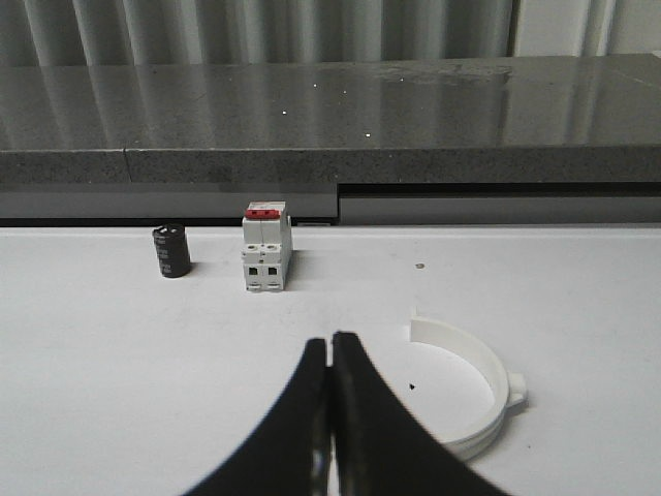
**Question:** Is the small dark cylinder at (170, 243) positioned less than 20 cm from the arm's fingertips?
**Answer:** No

